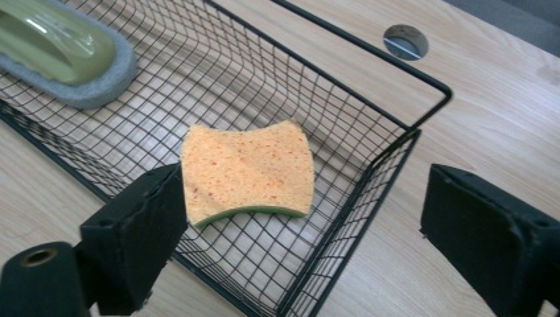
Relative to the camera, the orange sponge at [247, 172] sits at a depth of 0.212 m.
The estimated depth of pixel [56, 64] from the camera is 0.232 m.
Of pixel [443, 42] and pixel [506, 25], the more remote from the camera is pixel [506, 25].
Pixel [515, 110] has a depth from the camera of 0.279 m.
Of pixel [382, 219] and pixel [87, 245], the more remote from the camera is pixel [382, 219].
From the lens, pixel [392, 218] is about 0.237 m away.
